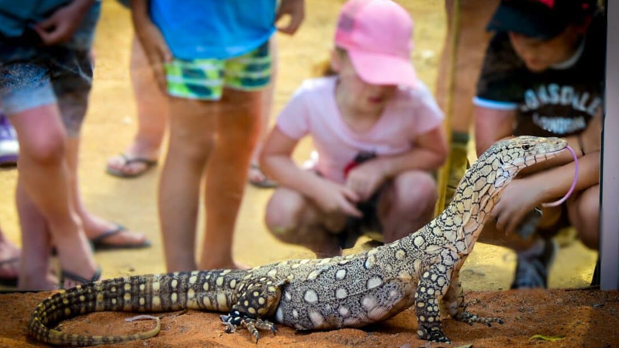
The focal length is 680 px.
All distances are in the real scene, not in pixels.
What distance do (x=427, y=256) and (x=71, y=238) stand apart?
331 centimetres

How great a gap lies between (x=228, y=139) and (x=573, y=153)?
285 cm

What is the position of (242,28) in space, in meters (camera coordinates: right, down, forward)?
(-0.55, -1.18, 5.56)

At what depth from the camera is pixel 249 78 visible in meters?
5.82

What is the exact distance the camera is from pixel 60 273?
5960 millimetres

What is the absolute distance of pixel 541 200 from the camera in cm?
481

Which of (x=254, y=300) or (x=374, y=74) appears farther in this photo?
(x=374, y=74)

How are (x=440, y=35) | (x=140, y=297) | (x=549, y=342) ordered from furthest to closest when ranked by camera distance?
(x=440, y=35), (x=140, y=297), (x=549, y=342)

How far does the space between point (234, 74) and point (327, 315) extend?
2.27 metres

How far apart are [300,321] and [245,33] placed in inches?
94.7

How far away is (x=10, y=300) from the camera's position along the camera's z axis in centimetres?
522

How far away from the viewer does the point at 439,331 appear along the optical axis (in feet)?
13.7

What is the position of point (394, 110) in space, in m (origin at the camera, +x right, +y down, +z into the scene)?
(0.71, -0.54, 5.76)

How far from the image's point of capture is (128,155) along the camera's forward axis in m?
6.27

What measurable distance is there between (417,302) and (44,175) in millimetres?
3349

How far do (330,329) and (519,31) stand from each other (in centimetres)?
310

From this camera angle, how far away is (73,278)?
598 cm

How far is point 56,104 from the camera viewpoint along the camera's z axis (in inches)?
223

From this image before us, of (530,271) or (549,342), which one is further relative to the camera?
(530,271)

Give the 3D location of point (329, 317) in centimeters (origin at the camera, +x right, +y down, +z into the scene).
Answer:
(13, 95, 453)

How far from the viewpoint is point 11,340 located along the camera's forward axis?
4.39 meters

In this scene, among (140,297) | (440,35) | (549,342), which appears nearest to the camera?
(549,342)
